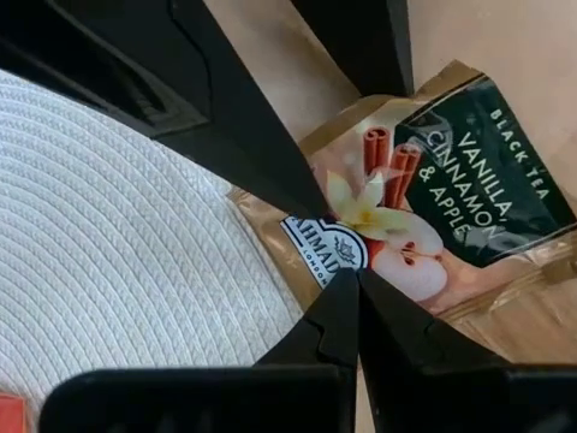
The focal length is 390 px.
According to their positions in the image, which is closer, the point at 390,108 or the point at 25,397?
the point at 390,108

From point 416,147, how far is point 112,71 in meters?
0.07

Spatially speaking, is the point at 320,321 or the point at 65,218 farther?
the point at 65,218

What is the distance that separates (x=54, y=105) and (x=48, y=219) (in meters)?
0.03

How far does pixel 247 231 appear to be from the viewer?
0.337ft

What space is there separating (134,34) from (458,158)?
75 mm

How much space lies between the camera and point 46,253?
0.386 ft

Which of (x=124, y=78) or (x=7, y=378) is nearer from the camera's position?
(x=124, y=78)

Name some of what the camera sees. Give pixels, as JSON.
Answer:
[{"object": "round white mat", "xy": [77, 241]}, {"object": "tea packet", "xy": [439, 191]}]

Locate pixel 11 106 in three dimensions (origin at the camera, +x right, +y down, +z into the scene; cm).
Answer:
(-7.8, -3.1, 11.6)

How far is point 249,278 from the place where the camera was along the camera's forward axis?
0.337 ft

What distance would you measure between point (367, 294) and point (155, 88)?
0.06 metres

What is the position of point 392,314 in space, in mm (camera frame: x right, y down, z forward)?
(20, 19, 75)

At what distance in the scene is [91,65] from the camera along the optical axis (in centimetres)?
7.0

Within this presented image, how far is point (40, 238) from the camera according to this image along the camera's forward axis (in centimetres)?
11.8

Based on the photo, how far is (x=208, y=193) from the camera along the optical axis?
10.2 centimetres

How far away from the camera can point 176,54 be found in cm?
7.0

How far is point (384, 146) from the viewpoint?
0.323 ft
